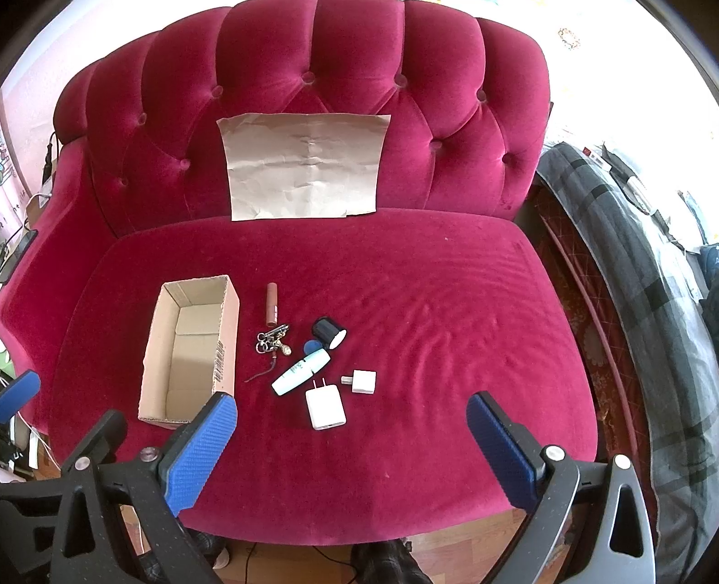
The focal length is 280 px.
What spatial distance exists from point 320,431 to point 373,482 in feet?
0.319

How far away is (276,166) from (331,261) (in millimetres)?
227

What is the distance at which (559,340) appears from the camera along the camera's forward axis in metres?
0.432

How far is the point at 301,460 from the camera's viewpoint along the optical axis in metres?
0.303

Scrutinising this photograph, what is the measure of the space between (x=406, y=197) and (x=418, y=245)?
0.135 meters

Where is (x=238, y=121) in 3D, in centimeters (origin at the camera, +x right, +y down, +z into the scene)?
(-20.9, -30.3, 39.2)

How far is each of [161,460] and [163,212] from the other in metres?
0.663

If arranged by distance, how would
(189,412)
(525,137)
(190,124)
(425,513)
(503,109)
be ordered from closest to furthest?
(425,513), (189,412), (190,124), (503,109), (525,137)

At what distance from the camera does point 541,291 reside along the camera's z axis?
49.2 centimetres

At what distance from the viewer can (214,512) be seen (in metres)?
0.242

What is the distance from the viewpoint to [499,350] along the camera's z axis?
1.359ft

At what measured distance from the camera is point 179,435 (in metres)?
0.070

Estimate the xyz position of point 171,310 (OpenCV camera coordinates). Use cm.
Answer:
(-29.8, 2.4, 37.1)

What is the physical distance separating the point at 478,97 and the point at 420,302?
1.501ft

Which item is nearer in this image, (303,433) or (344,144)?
(303,433)

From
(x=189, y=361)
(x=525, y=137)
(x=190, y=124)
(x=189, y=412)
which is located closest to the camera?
(x=189, y=412)

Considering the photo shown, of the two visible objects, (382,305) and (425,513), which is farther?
(382,305)

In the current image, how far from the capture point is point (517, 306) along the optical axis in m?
0.464

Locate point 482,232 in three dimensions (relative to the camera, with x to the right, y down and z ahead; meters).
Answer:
(0.272, -0.135, 0.571)

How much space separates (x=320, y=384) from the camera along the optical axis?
0.364 m

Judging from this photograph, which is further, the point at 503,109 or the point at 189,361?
the point at 503,109

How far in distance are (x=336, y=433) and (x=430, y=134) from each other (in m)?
0.561

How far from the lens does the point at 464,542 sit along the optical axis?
51.4 centimetres
